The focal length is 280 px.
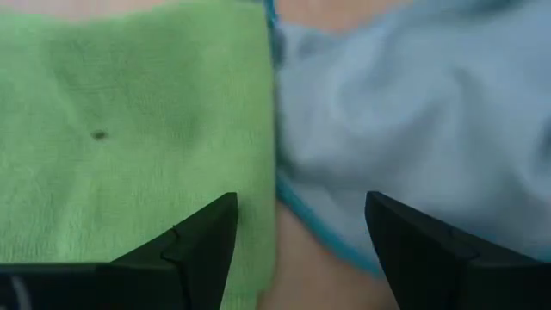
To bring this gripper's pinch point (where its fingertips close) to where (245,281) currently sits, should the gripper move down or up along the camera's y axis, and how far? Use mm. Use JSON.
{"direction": "down", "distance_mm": 32}

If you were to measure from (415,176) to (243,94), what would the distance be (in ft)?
0.269

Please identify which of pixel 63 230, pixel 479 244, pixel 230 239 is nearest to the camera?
pixel 479 244

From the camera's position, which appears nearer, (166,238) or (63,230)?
(166,238)

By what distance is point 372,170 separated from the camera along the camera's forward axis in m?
0.119

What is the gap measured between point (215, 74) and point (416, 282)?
0.112 metres

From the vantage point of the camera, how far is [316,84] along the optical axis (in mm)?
136

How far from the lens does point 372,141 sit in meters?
0.117

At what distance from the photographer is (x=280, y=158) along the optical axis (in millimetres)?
134

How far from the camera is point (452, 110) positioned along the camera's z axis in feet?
0.370

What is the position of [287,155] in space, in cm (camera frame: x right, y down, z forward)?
(0.5, -0.1, 13.2)

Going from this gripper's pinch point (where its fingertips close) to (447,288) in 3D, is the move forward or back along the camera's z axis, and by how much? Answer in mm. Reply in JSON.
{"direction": "back", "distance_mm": 46}

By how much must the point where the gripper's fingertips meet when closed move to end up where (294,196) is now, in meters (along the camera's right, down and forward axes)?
(-0.002, 0.000, 0.022)

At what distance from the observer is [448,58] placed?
12.5 centimetres

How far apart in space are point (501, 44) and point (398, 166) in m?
0.074

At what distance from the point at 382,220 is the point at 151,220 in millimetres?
92

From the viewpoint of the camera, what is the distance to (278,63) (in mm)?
150

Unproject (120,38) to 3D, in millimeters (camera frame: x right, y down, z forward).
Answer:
(-73, -56, 129)

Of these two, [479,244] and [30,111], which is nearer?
[479,244]

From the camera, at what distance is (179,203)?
0.119 meters

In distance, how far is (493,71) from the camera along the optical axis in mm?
114

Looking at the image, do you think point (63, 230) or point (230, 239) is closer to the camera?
point (230, 239)

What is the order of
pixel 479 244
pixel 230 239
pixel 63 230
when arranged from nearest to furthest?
pixel 479 244, pixel 230 239, pixel 63 230

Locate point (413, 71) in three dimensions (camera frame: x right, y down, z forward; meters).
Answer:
(0.063, -0.039, 0.127)

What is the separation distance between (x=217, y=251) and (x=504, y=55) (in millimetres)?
141

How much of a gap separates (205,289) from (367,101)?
100mm

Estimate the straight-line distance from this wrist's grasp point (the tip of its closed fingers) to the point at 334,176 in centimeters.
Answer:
2.4
